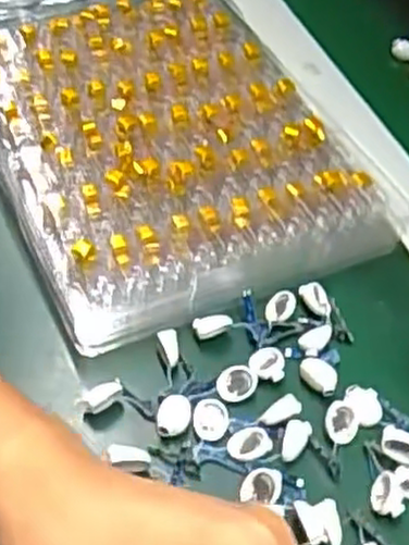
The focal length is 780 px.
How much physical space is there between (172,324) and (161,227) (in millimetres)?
53

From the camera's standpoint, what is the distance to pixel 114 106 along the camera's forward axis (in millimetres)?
457

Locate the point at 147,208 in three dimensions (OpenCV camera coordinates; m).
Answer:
(-0.031, -0.034, 0.412)

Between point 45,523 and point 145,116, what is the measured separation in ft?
0.87

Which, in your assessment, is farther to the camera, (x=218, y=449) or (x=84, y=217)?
(x=84, y=217)

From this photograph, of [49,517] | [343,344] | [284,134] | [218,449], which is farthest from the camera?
[284,134]

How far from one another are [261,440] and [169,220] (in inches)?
4.93

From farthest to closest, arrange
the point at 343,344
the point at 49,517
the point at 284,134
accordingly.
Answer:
the point at 284,134 > the point at 343,344 > the point at 49,517

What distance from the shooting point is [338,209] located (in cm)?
42.5

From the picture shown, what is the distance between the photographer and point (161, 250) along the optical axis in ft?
1.30

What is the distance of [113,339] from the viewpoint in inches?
15.24

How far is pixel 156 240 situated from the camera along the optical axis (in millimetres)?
399

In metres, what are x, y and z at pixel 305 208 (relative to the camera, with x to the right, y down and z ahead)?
(0.054, -0.035, 0.423)

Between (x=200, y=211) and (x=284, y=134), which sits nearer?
(x=200, y=211)

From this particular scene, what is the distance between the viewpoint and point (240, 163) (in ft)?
1.46

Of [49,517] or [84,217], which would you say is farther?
[84,217]

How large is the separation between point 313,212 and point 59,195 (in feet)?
0.46

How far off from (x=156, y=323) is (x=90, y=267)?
0.141 feet

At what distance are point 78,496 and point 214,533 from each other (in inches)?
1.93

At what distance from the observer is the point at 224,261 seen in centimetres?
40.1

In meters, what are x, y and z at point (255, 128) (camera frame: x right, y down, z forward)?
(0.030, -0.085, 0.460)

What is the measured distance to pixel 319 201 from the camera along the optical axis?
42.6 cm

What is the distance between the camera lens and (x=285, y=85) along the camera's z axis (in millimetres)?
483
